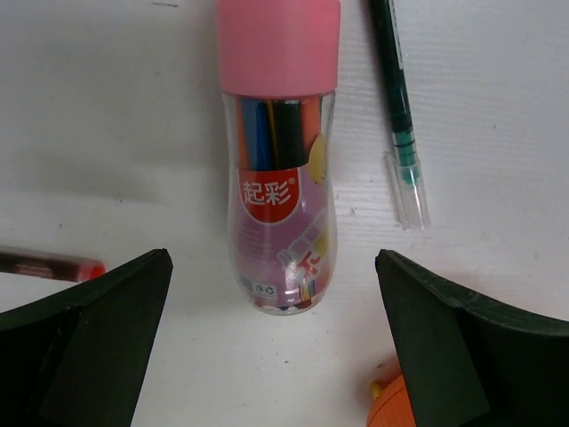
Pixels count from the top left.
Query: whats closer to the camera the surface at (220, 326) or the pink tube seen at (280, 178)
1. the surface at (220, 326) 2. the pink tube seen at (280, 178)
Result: 2.
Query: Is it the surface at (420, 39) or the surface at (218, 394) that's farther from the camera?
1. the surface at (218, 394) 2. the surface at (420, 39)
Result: 1.
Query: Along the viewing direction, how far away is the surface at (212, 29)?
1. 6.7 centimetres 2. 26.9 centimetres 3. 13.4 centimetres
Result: 3.
